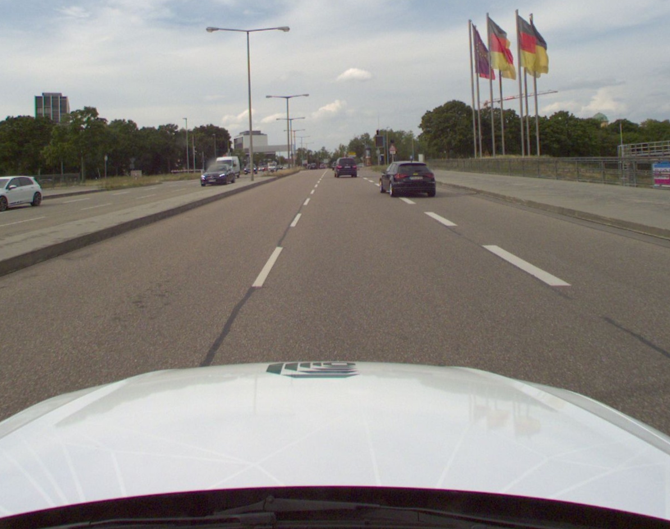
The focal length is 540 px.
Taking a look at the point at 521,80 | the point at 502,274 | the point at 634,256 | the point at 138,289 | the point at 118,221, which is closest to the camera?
the point at 138,289

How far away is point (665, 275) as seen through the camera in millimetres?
7046

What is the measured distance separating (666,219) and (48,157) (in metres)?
72.9

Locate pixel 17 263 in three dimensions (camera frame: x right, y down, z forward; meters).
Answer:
(-4.45, 0.00, 7.51)

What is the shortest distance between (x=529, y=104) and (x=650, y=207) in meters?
66.0

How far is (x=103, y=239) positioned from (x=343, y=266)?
5297 mm

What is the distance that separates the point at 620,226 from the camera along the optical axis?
38.6 feet

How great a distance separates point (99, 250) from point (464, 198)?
557 inches

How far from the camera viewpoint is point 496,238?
33.6 ft

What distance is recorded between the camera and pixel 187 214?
1542 cm

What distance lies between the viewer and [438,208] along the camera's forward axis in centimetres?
1655

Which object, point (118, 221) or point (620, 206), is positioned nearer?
point (118, 221)

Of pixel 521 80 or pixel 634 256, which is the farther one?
pixel 521 80

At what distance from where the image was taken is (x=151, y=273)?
7287 mm

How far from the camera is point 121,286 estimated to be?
21.1ft

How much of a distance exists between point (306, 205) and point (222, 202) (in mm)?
3722

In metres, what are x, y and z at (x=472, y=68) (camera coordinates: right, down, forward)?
(18.38, -25.92, 70.72)

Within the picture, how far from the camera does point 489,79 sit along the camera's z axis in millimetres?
73931

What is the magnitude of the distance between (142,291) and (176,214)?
926 cm

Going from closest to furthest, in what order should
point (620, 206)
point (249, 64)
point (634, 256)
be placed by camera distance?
point (634, 256)
point (620, 206)
point (249, 64)

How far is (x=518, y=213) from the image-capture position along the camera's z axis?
14727 millimetres

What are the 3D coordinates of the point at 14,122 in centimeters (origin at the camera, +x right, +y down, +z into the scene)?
(-4557, -1945, 7230)
